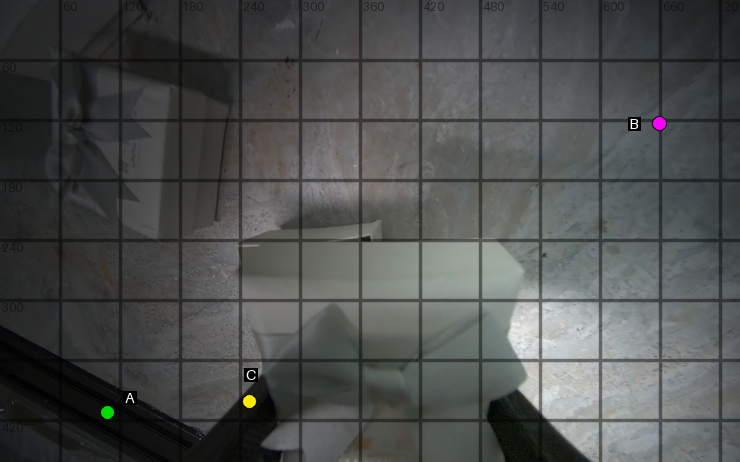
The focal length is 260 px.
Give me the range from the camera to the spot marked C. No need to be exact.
7 centimetres.

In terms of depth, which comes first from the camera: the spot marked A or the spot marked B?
The spot marked B.

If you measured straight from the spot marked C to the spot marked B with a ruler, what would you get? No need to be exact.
20 centimetres.

